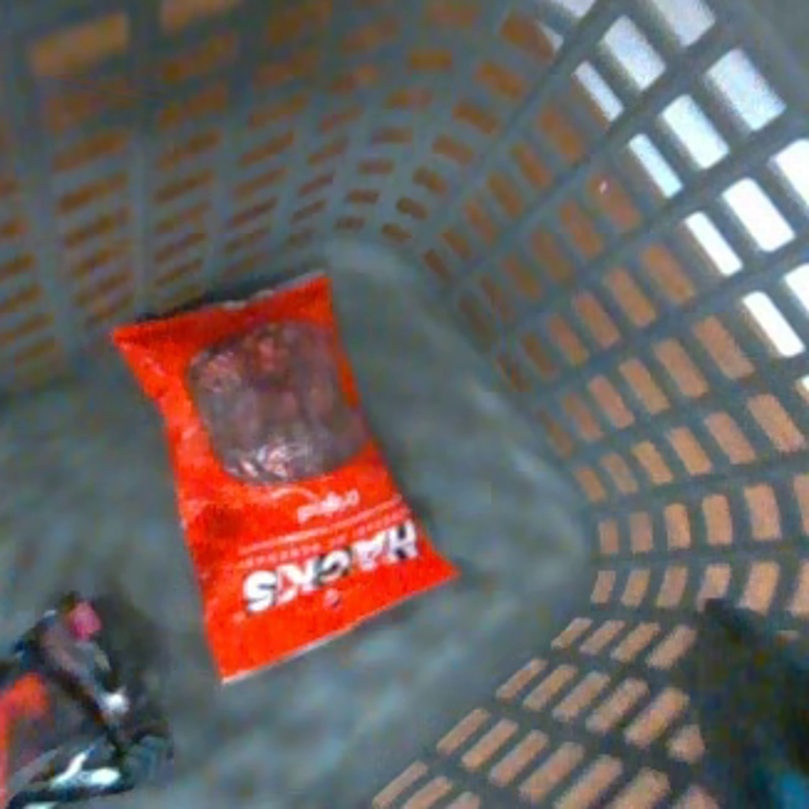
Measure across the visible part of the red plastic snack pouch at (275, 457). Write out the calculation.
Actual size ≈ 16.2 cm
Opposite edges: (218, 305), (340, 630)
Apparent size = √((340 - 218)² + (630 - 305)²) = 347 px
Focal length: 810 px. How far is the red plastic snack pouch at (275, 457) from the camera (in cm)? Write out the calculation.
Distance from the camera = focal length · actual size / apparent size = 810 · 16.2 / 347 = 37.8 cm
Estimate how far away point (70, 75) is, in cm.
22.0
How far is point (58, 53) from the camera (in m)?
0.210
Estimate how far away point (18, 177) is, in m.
0.242
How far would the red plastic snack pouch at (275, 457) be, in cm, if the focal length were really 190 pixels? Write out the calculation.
Distance from the camera = focal length · actual size / apparent size = 190 · 16.2 / 347 = 8.9 cm
